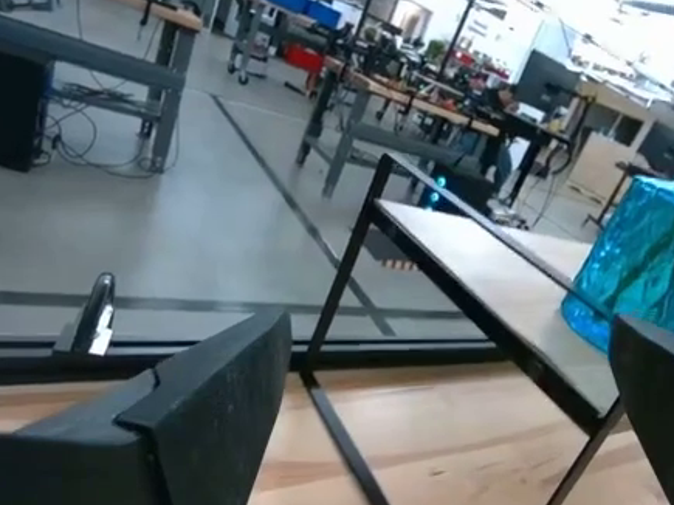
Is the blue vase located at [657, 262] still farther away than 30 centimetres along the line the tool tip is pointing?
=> no
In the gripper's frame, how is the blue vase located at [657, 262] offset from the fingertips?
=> right: 10.9 centimetres, down: 3.4 centimetres, forward: 13.2 centimetres
